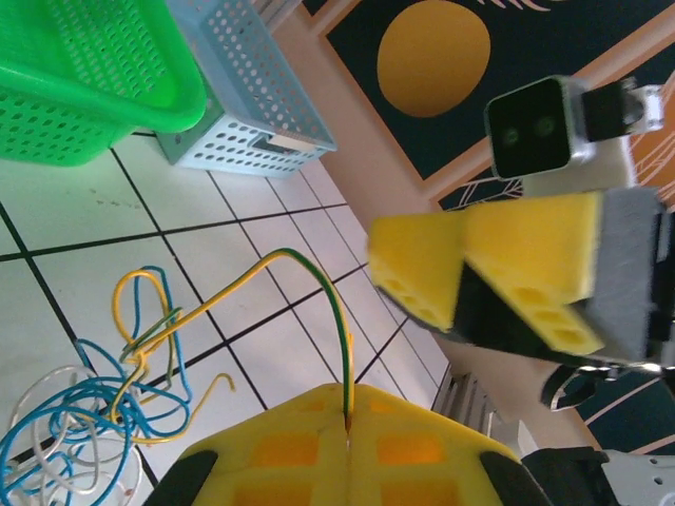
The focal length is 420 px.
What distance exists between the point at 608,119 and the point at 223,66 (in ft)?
1.703

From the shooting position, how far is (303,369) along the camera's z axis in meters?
0.372

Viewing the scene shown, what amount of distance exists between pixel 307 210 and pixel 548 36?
0.429 m

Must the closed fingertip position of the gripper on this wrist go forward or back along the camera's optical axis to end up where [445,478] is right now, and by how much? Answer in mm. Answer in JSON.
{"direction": "back", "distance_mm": 36}

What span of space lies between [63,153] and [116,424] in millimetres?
169

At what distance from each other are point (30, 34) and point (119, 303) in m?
0.232

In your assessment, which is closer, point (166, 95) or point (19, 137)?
point (19, 137)

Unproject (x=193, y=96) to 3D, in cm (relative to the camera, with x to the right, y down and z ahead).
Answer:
(-9.6, -10.7, 27.9)

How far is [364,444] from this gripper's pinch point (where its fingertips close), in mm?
28

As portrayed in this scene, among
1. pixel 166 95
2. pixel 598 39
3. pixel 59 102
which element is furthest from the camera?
pixel 598 39

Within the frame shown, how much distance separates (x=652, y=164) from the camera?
567 millimetres

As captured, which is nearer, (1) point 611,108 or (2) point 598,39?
(1) point 611,108

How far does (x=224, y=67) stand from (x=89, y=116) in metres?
0.386

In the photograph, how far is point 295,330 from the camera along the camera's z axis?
0.394m

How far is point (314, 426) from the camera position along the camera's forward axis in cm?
7.2

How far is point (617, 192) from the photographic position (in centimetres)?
12.4

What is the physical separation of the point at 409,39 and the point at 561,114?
56.9 centimetres

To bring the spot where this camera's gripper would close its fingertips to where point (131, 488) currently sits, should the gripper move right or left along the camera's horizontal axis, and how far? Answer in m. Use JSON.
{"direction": "left", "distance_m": 0.107}

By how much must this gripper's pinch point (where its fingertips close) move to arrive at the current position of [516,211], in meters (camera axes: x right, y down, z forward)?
(0.052, -0.047, 0.030)

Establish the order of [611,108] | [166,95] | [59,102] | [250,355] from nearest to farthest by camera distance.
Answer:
1. [611,108]
2. [59,102]
3. [166,95]
4. [250,355]

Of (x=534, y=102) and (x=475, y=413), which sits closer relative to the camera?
(x=534, y=102)

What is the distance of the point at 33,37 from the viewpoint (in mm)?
321

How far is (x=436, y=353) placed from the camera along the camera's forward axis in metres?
0.635

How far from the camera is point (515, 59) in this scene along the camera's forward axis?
614mm

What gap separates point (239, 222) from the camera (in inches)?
16.44

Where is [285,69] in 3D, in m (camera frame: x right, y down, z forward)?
(-0.064, -0.240, 0.534)

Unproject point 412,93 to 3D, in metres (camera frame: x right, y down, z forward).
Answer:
(0.127, -0.266, 0.681)
